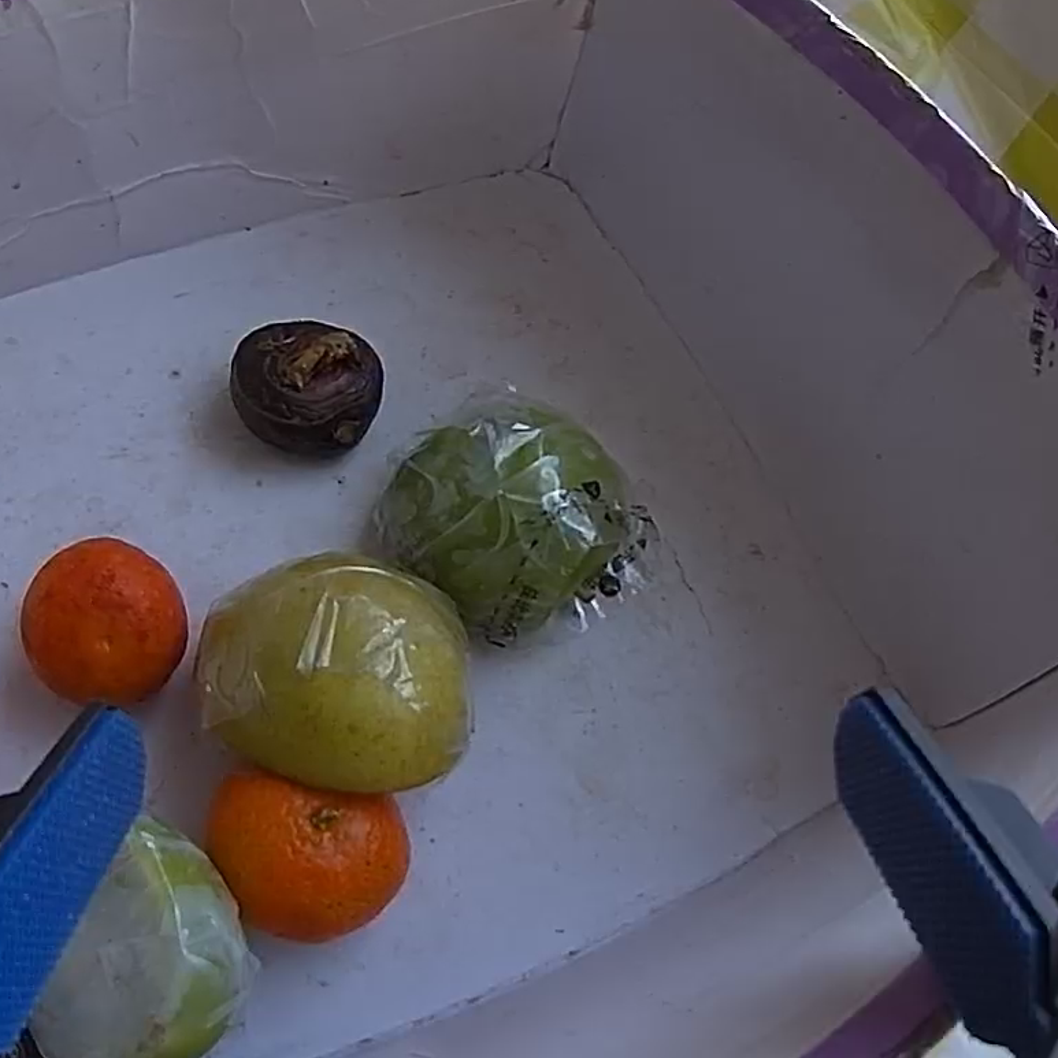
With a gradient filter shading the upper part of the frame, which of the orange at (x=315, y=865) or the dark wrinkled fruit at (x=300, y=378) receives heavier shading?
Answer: the dark wrinkled fruit
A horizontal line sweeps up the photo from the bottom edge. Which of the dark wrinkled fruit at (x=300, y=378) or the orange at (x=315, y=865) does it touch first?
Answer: the orange
